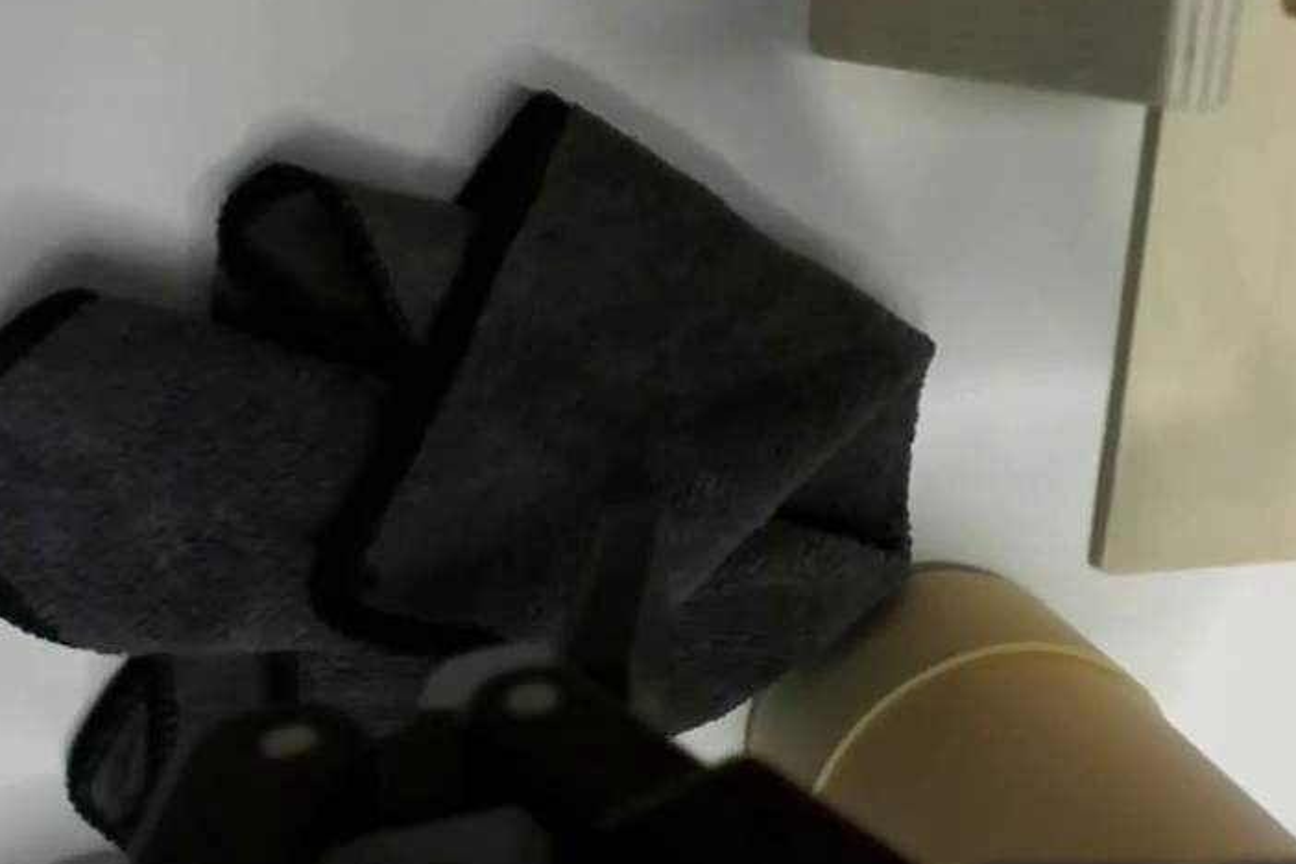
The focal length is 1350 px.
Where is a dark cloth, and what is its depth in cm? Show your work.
Position in the image: (606, 384)
Endpoints: (48, 297), (907, 537)
Size in the image = sqrt((907 - 48)^2 + (537 - 297)^2) = 892 px
Real size ≈ 18.7 cm
Distance = focal length * real size / size in the image = 1350 * 18.7 / 892 = 28.3 cm
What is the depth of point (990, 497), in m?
0.342
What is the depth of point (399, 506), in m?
0.257
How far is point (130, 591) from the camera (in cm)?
25.7
